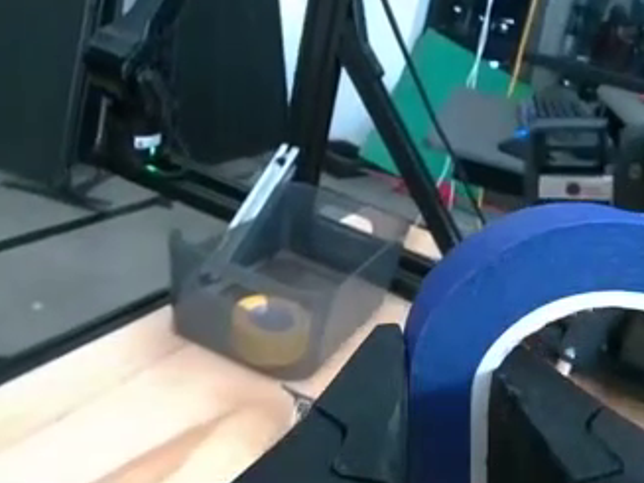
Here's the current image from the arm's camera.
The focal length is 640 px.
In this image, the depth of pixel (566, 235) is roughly 3.2 inches.
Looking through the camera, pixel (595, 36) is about 129.2 inches away.
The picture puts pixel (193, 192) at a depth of 29.1 inches.
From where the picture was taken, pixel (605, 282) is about 3.2 inches away.
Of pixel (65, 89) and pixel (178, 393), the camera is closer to pixel (178, 393).
